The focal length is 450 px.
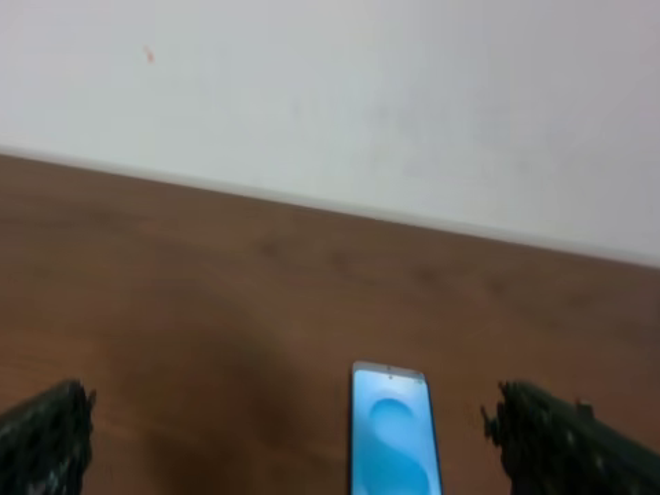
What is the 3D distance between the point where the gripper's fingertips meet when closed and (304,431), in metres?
0.313

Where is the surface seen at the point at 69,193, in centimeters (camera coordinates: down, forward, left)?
(-6.8, 53.1, 32.7)

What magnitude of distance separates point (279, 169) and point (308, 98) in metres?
0.105

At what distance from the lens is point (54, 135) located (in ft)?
1.821

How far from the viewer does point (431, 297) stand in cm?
53.5

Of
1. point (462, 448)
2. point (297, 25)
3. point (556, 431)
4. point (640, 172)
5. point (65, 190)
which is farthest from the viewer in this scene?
point (640, 172)

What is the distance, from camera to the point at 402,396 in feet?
1.385

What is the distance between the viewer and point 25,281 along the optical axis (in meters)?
0.425

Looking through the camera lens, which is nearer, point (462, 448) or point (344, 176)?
point (462, 448)

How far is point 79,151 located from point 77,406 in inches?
22.96

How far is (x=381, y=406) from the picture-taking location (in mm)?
410

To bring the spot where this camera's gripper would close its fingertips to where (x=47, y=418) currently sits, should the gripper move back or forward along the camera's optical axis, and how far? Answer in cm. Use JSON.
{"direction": "back", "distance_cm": 1.7}

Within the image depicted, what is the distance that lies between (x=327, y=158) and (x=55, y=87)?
0.348 m

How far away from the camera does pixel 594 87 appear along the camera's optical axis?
52.8 cm

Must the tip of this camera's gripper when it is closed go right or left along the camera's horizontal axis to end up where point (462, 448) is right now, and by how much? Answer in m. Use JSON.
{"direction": "right", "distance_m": 0.125}

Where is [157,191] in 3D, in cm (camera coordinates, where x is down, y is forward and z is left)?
(-7.3, 56.9, 22.7)

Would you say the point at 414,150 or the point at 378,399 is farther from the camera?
the point at 414,150

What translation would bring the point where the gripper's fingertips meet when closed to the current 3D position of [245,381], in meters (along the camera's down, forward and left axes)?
(0.089, 0.308, 0.068)

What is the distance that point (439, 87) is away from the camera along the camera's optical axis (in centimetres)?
52.5

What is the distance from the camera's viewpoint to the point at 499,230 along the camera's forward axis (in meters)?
0.661

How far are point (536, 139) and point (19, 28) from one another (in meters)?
0.621

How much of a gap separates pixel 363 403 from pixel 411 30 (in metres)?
0.384

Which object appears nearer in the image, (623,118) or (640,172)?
(623,118)

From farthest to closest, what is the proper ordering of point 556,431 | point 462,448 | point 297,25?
point 297,25 → point 462,448 → point 556,431

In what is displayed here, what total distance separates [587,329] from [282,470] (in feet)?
1.321

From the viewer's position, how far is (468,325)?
1.688 feet

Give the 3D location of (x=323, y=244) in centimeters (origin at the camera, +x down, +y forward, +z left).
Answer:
(-0.4, 56.2, 0.9)
